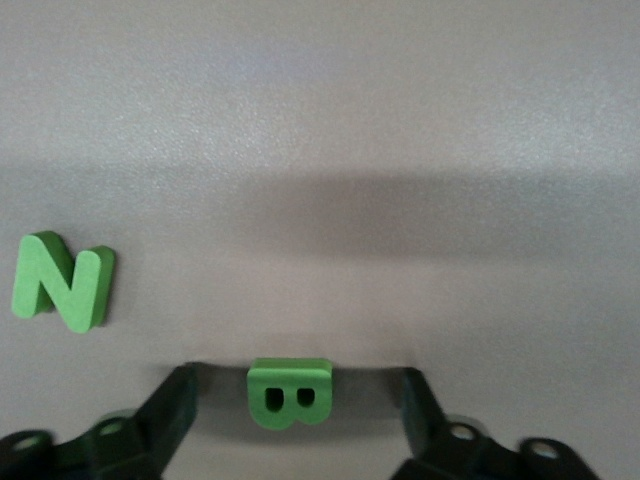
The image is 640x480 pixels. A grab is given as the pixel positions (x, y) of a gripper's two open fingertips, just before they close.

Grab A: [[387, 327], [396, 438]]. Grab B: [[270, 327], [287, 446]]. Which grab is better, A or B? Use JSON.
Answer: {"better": "B", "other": "misses"}

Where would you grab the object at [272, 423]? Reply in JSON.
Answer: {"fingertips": [[286, 332], [295, 441]]}

